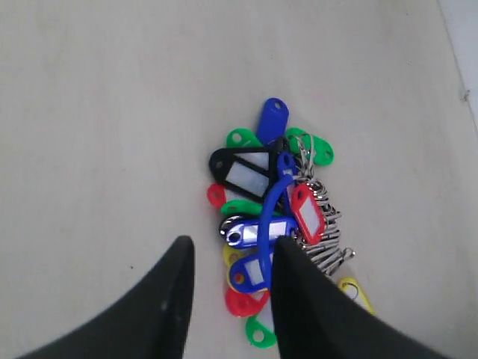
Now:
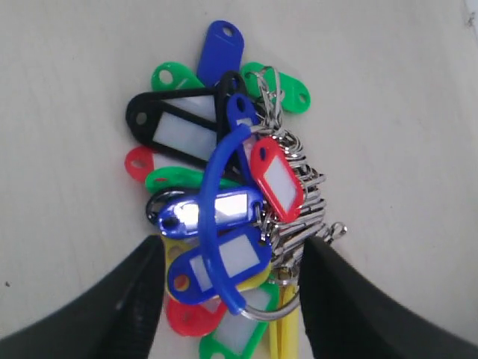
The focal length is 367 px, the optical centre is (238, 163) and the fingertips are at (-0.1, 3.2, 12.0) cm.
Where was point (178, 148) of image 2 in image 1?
[242, 186]
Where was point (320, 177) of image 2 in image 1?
[338, 214]
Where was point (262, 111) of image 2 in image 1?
[299, 164]
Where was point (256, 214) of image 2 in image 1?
[292, 236]
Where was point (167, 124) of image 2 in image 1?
[236, 170]
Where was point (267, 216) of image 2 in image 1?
[299, 239]
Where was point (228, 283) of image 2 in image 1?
[271, 280]
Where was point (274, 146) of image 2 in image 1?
[307, 190]
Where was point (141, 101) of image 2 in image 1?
[220, 153]
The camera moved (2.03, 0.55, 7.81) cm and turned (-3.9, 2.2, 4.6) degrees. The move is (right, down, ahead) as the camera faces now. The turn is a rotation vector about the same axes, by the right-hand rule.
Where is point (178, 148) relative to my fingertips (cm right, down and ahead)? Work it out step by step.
In image 1: (242, 186)
Lens distortion: small
Corrected for the turn = (242, 186) rotated by (3.9, -2.2, -4.6) degrees = (229, 161)
Shift in x = 229 - 178 = 51 px
Pixels from centre = 229 - 238 = -9 px
Depth = (focal length · move right - pixels from centre · move ahead) / shift = (367 · 2.03 - (-9) · 7.81) / 51 = (745.01 - (-70.29)) / 51 = 815.3 / 51 = 16.0 cm
Right of the camera = (x - centre x) · depth / focal length = (178 - 238) · 16.0 / 367 = -2.6 cm
Down from the camera = (y - centre y) · depth / focal length = (148 - 163) · 16.0 / 367 = -0.7 cm
Offset = (right, down, depth) - fingertips = (-2.6, -0.7, 16.0) - (-0.1, 3.2, 12.0) = (-2.5, -3.9, 4.0) cm
Between the fingers? no
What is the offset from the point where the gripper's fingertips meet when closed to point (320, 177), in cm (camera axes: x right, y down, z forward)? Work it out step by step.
In image 1: (338, 214)
Lens distortion: small
Corrected for the turn = (338, 214) rotated by (3.9, -2.2, -4.6) degrees = (325, 181)
Shift in x = 325 - 320 = 5 px, too small to triangulate
Depth by eye ≈ 19.7 cm
Right of the camera = (x - centre x) · depth / focal length = (320 - 238) · 19.7 / 367 = 4.4 cm
Down from the camera = (y - centre y) · depth / focal length = (177 - 163) · 19.7 / 367 = 0.8 cm
Offset = (right, down, depth) - fingertips = (4.4, 0.8, 19.7) - (-0.1, 3.2, 12.0) = (4.5, -2.4, 7.7) cm
Between the fingers? no
